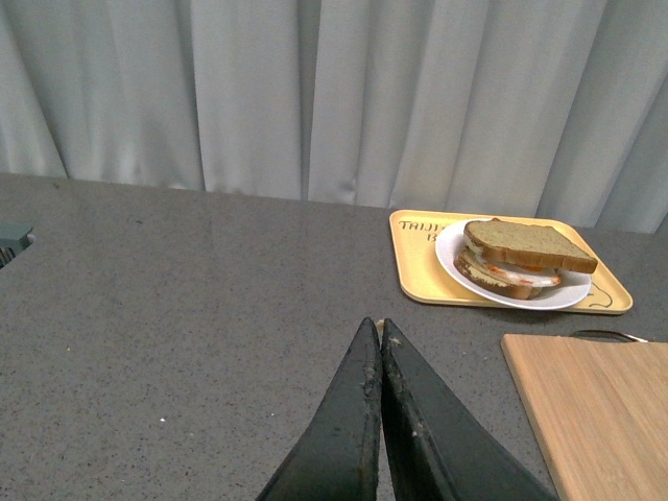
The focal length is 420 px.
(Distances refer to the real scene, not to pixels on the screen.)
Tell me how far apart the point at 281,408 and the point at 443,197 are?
1.552ft

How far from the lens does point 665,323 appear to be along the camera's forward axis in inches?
20.93

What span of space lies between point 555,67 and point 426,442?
672mm

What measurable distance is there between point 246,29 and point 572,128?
52.2 centimetres

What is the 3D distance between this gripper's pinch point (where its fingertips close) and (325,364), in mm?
346

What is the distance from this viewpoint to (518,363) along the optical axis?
434mm

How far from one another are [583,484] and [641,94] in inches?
21.92

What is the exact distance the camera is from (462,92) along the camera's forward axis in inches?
23.90

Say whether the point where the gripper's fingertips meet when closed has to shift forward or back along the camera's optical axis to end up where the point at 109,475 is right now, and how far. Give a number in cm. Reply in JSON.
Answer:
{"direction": "forward", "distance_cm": 22.5}

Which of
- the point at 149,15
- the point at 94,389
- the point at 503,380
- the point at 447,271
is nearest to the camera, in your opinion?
the point at 94,389

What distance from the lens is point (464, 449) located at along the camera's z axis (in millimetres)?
61

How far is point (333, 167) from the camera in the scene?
699 millimetres

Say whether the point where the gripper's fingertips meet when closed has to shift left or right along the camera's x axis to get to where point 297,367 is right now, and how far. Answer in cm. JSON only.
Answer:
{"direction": "left", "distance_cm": 4.5}

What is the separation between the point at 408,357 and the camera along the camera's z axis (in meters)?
0.083

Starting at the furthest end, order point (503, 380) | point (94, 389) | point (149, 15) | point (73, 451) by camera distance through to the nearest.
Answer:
point (149, 15) > point (503, 380) > point (94, 389) > point (73, 451)

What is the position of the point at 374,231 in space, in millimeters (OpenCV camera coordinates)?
(66, -41, 673)

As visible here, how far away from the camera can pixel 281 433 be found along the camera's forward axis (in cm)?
36.6

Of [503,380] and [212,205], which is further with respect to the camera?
[212,205]

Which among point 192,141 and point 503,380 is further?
point 192,141

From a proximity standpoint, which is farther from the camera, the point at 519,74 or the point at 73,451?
the point at 519,74

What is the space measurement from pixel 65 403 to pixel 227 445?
159 mm

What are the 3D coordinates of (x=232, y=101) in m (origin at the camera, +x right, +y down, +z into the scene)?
(-0.158, -0.241, 0.647)

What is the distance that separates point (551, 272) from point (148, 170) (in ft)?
2.158

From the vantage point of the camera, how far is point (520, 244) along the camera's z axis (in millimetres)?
522

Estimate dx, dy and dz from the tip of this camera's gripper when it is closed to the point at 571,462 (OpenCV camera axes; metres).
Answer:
(0.190, 0.151, 0.244)

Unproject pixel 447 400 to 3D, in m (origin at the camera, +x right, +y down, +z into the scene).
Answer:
(0.020, 0.025, 0.071)

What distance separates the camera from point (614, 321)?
1.732ft
